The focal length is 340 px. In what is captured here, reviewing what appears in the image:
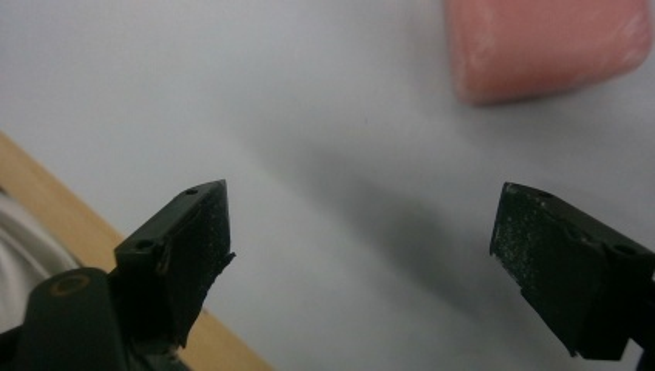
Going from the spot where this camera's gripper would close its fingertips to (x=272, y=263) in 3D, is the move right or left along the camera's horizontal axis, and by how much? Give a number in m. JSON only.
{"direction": "left", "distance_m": 0.034}

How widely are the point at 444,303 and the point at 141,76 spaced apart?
17.8 cm

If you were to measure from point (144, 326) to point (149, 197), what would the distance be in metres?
0.123

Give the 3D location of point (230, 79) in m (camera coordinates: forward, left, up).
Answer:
(0.157, 0.045, 0.049)

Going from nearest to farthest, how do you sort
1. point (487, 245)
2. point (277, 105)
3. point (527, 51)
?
point (527, 51) < point (487, 245) < point (277, 105)

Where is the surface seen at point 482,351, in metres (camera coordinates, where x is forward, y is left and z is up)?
(0.131, -0.061, -0.065)

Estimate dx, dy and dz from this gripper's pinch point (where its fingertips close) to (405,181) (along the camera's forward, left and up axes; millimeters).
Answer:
(25, -23, 8)

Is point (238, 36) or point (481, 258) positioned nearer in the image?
point (481, 258)

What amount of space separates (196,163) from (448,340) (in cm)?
13.6

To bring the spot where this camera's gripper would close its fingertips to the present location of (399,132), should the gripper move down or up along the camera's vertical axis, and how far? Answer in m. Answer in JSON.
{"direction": "up", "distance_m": 0.028}

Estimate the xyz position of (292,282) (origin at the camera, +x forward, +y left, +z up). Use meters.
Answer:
(0.151, 0.015, -0.043)

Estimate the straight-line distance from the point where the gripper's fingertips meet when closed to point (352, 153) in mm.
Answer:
36

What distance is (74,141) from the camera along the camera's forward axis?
7.16 inches

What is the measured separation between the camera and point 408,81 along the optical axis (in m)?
0.137

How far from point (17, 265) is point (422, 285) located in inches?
8.76

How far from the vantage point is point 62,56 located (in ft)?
0.601

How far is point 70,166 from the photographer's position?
0.600 ft

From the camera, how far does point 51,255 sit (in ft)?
0.611

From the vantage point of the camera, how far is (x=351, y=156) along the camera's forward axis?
0.143m

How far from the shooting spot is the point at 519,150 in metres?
0.127

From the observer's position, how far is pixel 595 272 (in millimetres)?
63

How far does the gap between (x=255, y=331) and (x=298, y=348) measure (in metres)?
0.022

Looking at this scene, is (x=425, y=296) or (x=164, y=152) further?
(x=164, y=152)

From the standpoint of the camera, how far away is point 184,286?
67 millimetres

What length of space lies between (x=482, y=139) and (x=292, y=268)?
9.6 centimetres

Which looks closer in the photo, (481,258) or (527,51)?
(527,51)

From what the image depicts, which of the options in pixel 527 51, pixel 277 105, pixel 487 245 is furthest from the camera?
pixel 277 105
